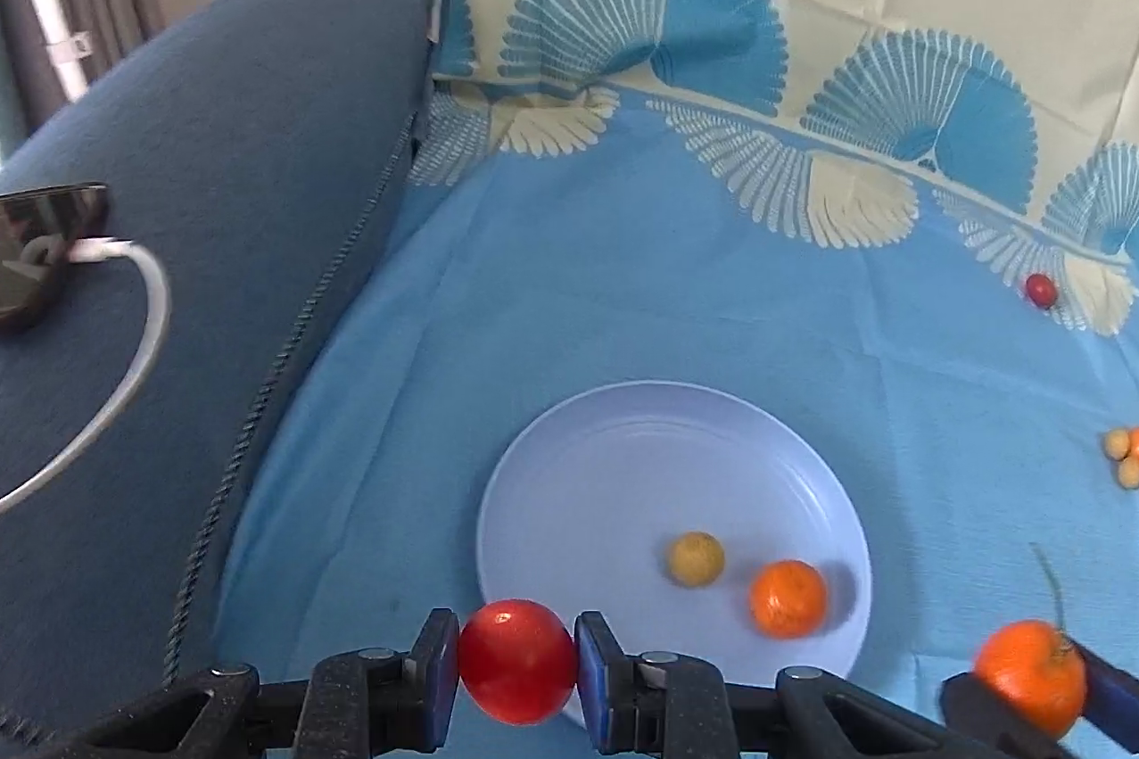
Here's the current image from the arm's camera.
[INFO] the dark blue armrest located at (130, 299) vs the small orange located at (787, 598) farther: the small orange
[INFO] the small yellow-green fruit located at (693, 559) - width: 30mm
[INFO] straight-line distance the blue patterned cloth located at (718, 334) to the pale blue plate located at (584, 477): 153mm
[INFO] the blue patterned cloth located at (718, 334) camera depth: 415mm
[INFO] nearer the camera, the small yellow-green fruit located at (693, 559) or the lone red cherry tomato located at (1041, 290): the small yellow-green fruit
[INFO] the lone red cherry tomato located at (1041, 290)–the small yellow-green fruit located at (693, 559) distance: 464mm
